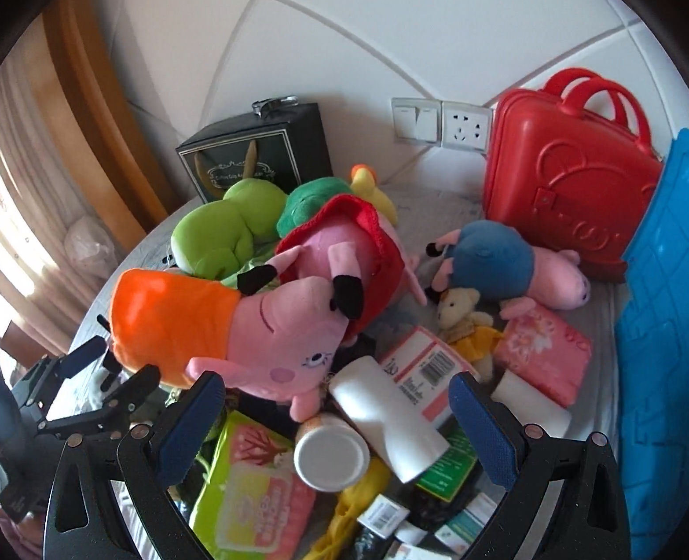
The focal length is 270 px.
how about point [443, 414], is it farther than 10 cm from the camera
yes
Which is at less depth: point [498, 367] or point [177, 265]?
point [498, 367]
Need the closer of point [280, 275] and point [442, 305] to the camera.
point [280, 275]
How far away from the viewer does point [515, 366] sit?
22 cm
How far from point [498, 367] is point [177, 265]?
43 cm
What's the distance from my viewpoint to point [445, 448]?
15 cm
